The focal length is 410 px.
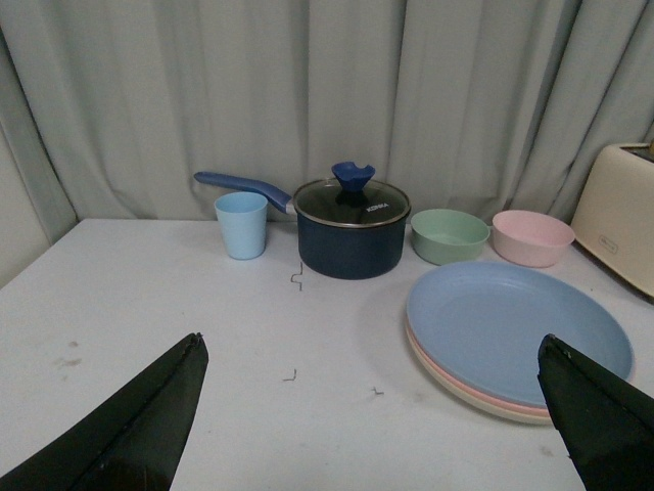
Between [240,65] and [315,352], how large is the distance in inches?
15.33

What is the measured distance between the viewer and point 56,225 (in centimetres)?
65.9

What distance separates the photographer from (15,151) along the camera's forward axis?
1.866 ft

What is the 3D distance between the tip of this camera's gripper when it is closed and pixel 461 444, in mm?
319

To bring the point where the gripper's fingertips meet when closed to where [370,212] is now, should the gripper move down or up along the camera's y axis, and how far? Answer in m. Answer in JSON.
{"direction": "up", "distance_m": 0.074}

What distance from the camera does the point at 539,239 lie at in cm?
66.5

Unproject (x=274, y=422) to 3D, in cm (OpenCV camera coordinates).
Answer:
(-4.9, 15.9, 37.8)

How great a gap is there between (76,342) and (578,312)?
0.585 metres

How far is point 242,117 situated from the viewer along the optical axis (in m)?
0.592

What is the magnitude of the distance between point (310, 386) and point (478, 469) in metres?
0.169

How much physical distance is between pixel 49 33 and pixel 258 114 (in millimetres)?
282

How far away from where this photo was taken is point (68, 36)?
0.537 metres

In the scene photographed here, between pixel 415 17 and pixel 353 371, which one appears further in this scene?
pixel 415 17

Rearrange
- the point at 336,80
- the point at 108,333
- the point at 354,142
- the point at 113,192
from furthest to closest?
the point at 113,192 > the point at 354,142 > the point at 336,80 > the point at 108,333

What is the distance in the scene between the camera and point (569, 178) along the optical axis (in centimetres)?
66.1

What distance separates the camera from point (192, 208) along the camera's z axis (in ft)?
2.279

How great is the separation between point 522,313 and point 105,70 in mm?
642

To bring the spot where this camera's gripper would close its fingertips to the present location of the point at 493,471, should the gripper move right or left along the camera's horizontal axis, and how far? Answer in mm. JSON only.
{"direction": "right", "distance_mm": 131}

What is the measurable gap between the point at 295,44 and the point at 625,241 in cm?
53.1

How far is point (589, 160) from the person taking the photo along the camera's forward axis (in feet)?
2.091

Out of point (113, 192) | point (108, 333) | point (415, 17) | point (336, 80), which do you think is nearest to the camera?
point (108, 333)

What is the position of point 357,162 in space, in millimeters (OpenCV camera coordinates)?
(47, -140, 639)

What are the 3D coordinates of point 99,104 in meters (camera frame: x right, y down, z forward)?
(-0.332, -0.214, 0.590)

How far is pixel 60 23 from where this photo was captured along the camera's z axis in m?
0.528

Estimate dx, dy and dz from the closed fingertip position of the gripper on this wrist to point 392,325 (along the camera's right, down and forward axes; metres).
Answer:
(0.071, 0.068, 0.392)

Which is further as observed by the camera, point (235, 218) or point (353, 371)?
point (235, 218)

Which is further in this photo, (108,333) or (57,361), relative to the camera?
(108,333)
